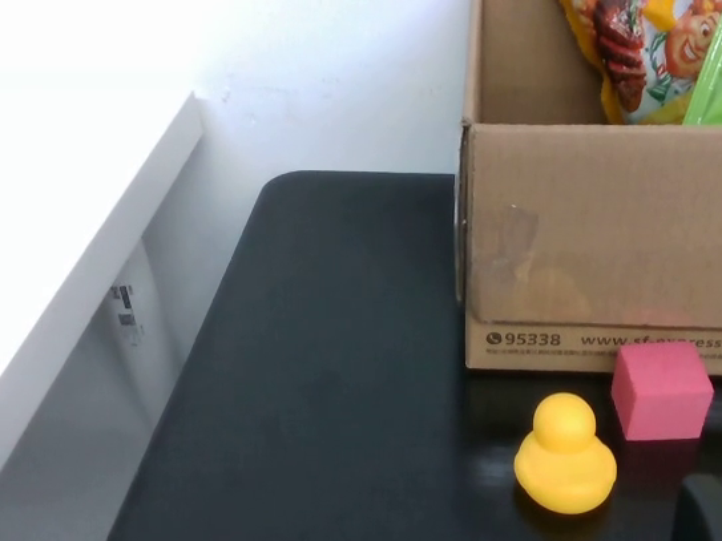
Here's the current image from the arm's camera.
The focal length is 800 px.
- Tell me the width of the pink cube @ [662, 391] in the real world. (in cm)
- approximately 5.0 centimeters
